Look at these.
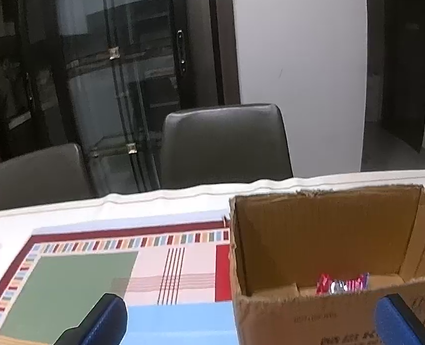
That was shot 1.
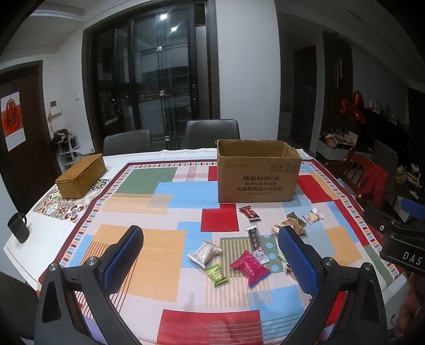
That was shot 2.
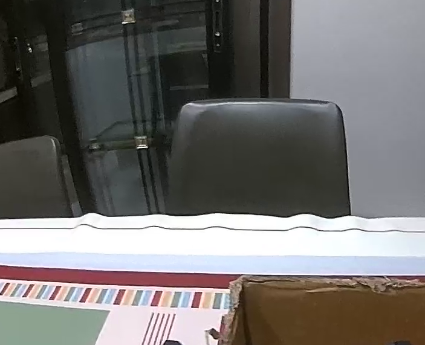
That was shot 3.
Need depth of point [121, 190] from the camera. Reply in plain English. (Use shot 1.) From the lens, point [121, 190] is about 67.2 inches away.
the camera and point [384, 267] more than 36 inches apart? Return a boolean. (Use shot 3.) False
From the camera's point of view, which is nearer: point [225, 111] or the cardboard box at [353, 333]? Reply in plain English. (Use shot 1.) Measured from the camera, the closer of point [225, 111] and the cardboard box at [353, 333] is the cardboard box at [353, 333].
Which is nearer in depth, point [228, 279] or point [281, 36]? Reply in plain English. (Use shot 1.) Out of point [228, 279] and point [281, 36], closest to the camera is point [228, 279].
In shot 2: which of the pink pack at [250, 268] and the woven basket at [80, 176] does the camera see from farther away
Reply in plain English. Comparing the pink pack at [250, 268] with the woven basket at [80, 176], the object at greater depth is the woven basket.
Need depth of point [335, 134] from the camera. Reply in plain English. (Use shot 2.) The distance between the lens and point [335, 134] is 76.0 inches.
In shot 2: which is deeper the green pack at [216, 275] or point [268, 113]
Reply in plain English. Between the green pack at [216, 275] and point [268, 113], the greater distance from the camera belongs to point [268, 113].
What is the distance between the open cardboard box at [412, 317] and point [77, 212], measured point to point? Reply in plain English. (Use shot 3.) Going straight from the open cardboard box at [412, 317] to point [77, 212] covers 66.5 inches.
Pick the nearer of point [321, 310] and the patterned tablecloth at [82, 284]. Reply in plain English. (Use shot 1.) Depth-wise, of point [321, 310] and the patterned tablecloth at [82, 284], the nearer is point [321, 310].
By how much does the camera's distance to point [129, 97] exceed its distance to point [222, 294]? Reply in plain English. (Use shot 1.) The range offset of point [129, 97] beyond point [222, 294] is 42.2 inches.
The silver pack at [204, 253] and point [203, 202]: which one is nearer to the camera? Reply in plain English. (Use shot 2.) Comparing how far the silver pack at [204, 253] and point [203, 202] are from the camera, the nearer is the silver pack at [204, 253].
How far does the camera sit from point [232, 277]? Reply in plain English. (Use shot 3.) From the lens, point [232, 277] is about 17.1 inches away.
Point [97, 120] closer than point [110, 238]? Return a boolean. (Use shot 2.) False
